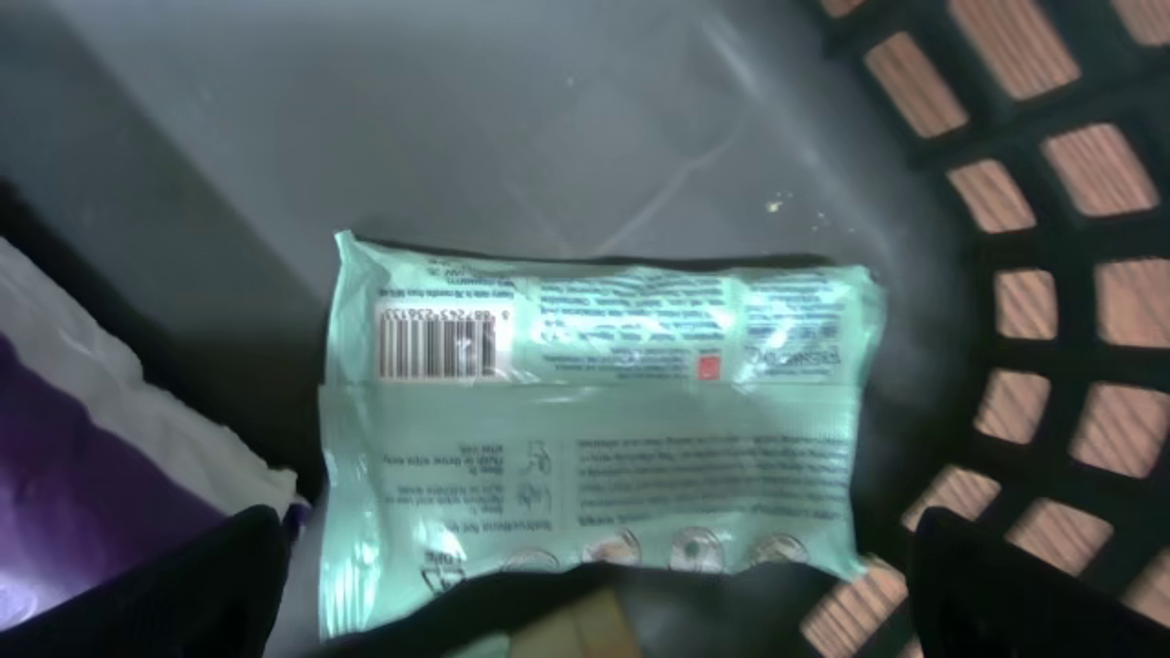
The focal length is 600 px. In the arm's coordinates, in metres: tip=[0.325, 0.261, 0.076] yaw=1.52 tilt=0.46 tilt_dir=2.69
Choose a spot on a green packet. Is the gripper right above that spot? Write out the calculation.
Green packet: at (660, 472)
Going straight down, the gripper lands at: (544, 462)
Error right in the image ≈ 0.030 m
Error up in the image ≈ -0.003 m
Image right, in the arm's axes = (cos(yaw), sin(yaw)) = (cos(1.52), sin(1.52)) = (0.051, 0.999)
Image up, in the arm's axes = (-sin(yaw), cos(yaw)) = (-0.999, 0.051)
Move = error right × image right + error up × image up = 0.030 × (0.051, 0.999) + (-0.003) × (-0.999, 0.051) = (0.005, 0.030) m
Goal = tip + move = (0.325, 0.261) + (0.005, 0.030) = (0.330, 0.291) m
Length of the move = √(0.005² + 0.030²) = 0.030 m
Lined up (within 0.02 m)? 0.030 ≥ 0.02, so no
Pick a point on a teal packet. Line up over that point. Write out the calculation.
Teal packet: at (635, 437)
Going straight down, the gripper lands at: (544, 462)
Error right in the image ≈ 0.024 m
Error up in the image ≈ 0.005 m
Image right, in the arm's axes = (cos(yaw), sin(yaw)) = (cos(1.52), sin(1.52)) = (0.051, 0.999)
Image up, in the arm's axes = (-sin(yaw), cos(yaw)) = (-0.999, 0.051)
Move = error right × image right + error up × image up = 0.024 × (0.051, 0.999) + 0.005 × (-0.999, 0.051) = (-0.004, 0.024) m
Goal = tip + move = (0.325, 0.261) + (-0.004, 0.024) = (0.321, 0.285) m
Length of the move = √((-0.004)² + 0.024²) = 0.024 m
Lined up before the move (within 0.02 m)? 0.024 ≥ 0.02, so no
